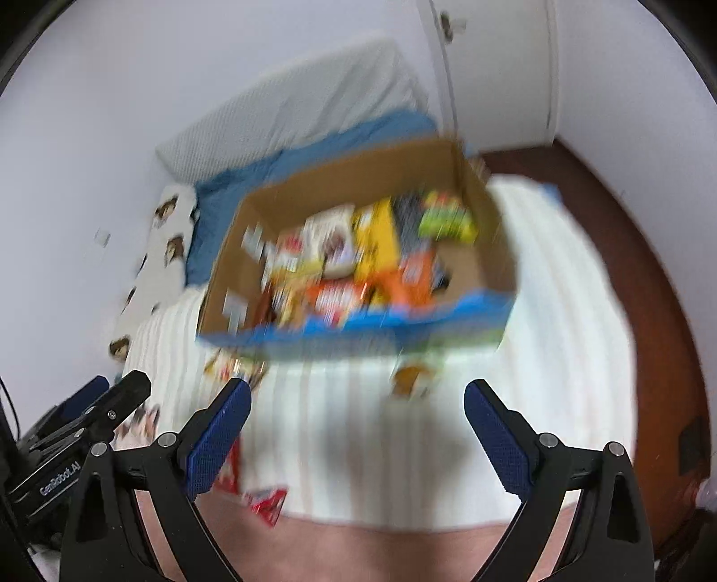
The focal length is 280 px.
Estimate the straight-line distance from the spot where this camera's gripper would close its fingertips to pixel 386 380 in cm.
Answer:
17.2

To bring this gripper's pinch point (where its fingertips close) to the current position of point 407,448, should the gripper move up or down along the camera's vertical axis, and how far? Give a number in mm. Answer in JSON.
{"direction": "down", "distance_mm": 111}

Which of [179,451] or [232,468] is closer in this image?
[179,451]

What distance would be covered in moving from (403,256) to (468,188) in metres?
0.125

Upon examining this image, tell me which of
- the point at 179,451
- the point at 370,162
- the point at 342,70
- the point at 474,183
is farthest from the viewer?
the point at 342,70

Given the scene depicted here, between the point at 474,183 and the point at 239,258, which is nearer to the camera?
the point at 474,183

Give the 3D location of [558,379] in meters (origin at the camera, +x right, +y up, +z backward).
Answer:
(0.207, -0.078, -0.219)

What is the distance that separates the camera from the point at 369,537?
222 millimetres

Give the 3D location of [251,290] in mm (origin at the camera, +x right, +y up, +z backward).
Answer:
(-149, 18, -383)

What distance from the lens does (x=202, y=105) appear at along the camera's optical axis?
1052 millimetres

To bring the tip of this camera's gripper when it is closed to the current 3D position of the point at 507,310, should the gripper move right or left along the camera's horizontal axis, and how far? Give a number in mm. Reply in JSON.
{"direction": "right", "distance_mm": 124}

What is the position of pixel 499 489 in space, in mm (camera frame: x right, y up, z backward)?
(144, -184, -200)

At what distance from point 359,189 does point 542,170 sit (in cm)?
163.4

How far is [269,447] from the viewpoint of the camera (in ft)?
0.979

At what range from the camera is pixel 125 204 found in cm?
98.5

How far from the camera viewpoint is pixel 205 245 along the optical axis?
1.131m

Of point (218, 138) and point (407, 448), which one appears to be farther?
point (218, 138)

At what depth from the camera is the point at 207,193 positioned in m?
1.356

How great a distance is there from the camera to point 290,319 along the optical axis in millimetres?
323

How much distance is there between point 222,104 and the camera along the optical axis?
1.067 meters

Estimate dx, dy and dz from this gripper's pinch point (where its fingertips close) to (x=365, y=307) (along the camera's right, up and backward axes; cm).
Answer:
(1.1, 3.1, -16.6)

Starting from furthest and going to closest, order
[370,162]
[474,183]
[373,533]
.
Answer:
[370,162]
[474,183]
[373,533]

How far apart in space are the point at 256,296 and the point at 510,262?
333mm

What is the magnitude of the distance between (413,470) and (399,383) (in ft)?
0.311

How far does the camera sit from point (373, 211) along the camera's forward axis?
1.186 ft

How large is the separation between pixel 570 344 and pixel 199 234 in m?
1.430

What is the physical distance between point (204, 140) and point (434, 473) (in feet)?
5.668
